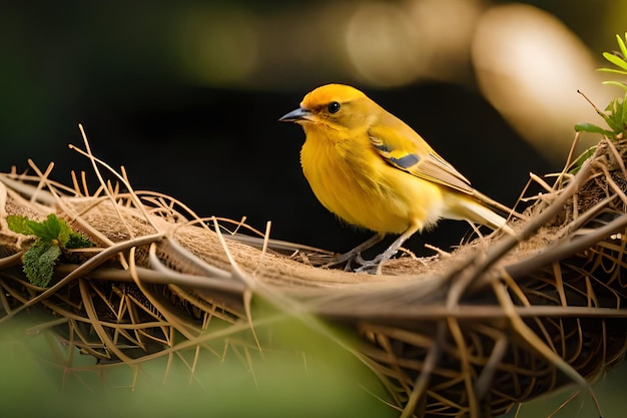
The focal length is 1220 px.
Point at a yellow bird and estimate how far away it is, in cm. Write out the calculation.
Pixel: (380, 170)
Opposite edges: (293, 110), (512, 233)
Size in pixels = √((512 − 293)² + (233 − 110)²) = 251 px
Physical size ≈ 11.5 cm
Depth = focal length × physical size / size in pixels = 1220 × 11.5 / 251 = 55.9 cm
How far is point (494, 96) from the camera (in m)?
0.753
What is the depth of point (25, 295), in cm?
48.3
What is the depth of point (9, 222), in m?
0.483
